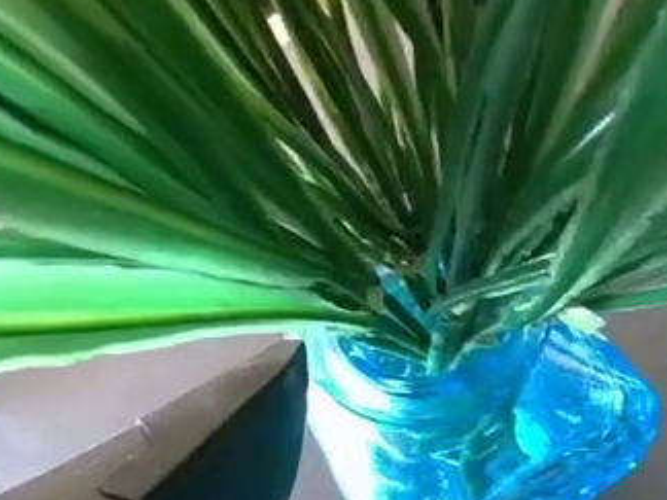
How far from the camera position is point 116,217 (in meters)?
0.091

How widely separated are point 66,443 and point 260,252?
0.755 feet

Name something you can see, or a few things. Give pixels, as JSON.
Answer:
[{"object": "blue vase", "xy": [476, 431]}]

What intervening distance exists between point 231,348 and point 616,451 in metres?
0.169

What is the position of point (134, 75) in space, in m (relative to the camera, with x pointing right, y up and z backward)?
(-0.024, 0.021, -0.085)

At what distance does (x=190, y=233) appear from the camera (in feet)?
0.310

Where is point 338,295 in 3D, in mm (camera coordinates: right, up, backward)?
(1, -7, -107)

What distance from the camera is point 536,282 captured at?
106 millimetres

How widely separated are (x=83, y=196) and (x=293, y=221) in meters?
0.027

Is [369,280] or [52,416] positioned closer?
[369,280]

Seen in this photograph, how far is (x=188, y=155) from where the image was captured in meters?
0.091

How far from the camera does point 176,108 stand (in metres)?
0.088

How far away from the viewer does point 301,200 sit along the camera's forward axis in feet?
0.321

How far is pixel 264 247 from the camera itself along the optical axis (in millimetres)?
99

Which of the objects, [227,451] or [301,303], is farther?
[301,303]

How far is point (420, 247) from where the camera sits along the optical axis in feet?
0.359

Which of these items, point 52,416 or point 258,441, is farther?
point 52,416

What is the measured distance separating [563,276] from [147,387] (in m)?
0.229
